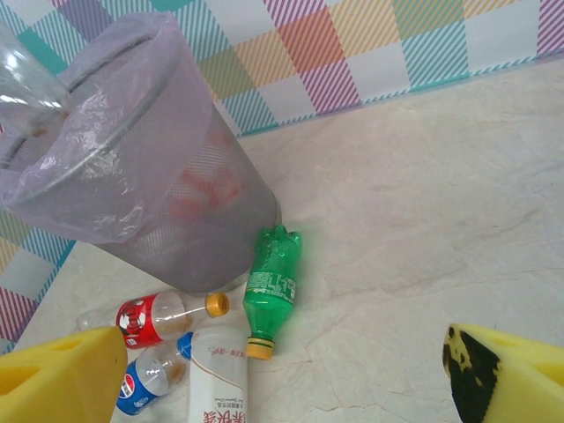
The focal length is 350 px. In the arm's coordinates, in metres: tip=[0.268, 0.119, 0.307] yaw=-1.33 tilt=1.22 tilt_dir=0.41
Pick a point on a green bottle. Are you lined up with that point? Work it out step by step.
Green bottle: at (272, 286)
Going straight down, the gripper lands: below the image
Error right in the image: about -0.124 m
Error up in the image: about 0.166 m
Image right, in the arm's axes = (cos(yaw), sin(yaw)) = (cos(-1.33), sin(-1.33)) = (0.238, -0.971)
Image up, in the arm's axes = (-sin(yaw), cos(yaw)) = (0.971, 0.238)
Move = error right * image right + error up * image up = -0.124 * (0.238, -0.971) + 0.166 * (0.971, 0.238) = (0.132, 0.160) m
Target = tip + move = (0.268, 0.119) + (0.132, 0.160) = (0.400, 0.279) m
Distance to move = sqrt(0.132^2 + 0.160^2) = 0.207 m
Lined up (within 0.02 m)? 0.207 >= 0.02, so no
